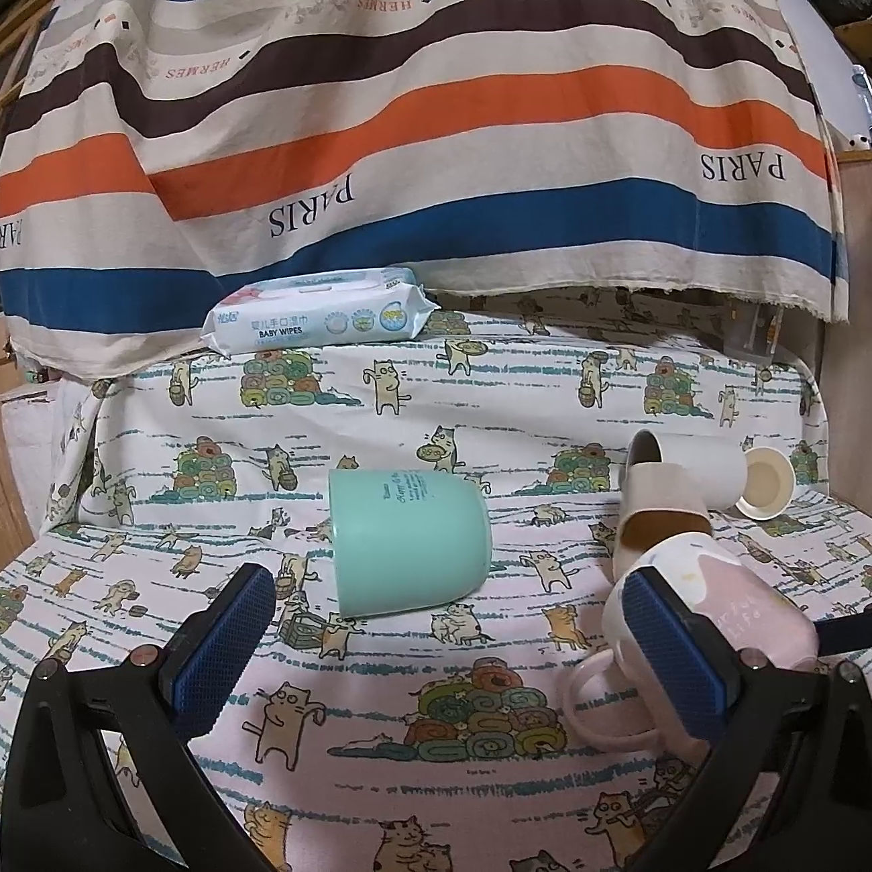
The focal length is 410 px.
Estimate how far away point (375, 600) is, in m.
0.214
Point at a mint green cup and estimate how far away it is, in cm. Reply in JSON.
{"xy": [412, 537], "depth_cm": 21.3}
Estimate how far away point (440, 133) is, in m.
0.328
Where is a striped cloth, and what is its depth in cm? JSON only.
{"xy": [188, 152], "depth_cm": 27.4}
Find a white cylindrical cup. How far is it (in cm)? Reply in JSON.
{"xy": [714, 461], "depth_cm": 33.2}
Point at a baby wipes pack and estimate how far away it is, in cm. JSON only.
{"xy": [345, 307], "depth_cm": 33.3}
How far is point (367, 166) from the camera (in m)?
0.350
